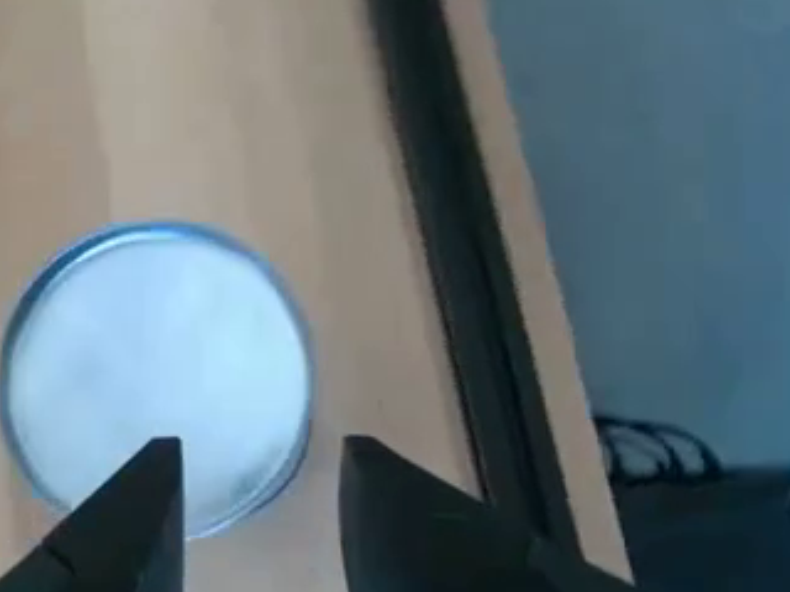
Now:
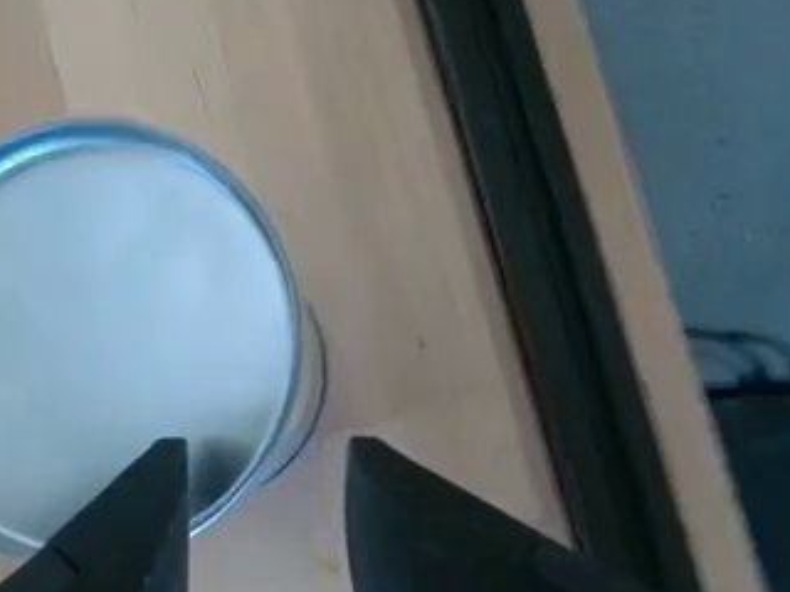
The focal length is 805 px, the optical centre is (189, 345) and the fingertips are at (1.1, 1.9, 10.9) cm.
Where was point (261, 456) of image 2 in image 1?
[268, 482]
